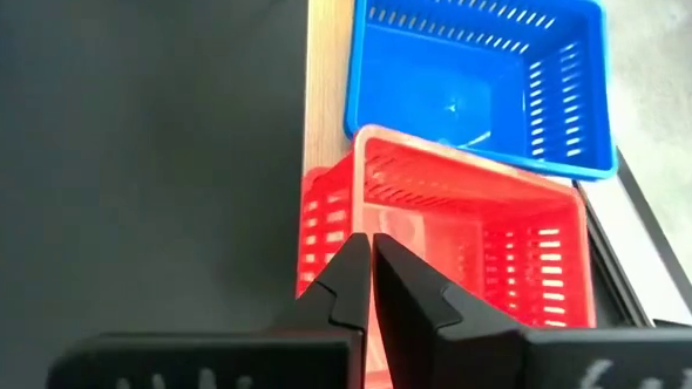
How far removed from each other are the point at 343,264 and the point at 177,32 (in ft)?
1.299

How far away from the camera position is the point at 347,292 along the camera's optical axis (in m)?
0.071

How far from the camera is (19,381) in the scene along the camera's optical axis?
0.304 m

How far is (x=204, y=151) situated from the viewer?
373mm

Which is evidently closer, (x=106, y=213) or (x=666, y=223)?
(x=106, y=213)

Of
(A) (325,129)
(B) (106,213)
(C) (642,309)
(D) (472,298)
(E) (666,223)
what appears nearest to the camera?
(D) (472,298)

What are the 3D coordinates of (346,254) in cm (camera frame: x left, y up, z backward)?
(0.0, -1.4, -8.9)

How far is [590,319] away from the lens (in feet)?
0.673

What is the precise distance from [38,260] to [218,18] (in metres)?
0.289

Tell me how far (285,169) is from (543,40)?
25.0 cm

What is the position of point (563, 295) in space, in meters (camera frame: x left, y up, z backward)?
(-0.124, -0.058, -0.218)

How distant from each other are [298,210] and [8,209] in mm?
253

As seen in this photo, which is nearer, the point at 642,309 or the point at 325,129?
the point at 325,129

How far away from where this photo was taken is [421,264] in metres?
0.084

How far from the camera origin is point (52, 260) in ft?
1.065

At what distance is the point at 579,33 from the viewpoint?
0.853ft

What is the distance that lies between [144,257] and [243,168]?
121 millimetres

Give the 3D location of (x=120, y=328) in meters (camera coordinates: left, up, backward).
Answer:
(0.197, -0.117, -0.328)

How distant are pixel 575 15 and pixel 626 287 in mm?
342

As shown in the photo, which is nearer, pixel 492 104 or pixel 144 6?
pixel 492 104

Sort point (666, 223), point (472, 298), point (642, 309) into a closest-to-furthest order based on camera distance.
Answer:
point (472, 298) < point (642, 309) < point (666, 223)

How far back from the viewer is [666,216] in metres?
1.628

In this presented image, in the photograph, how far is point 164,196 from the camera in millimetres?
357
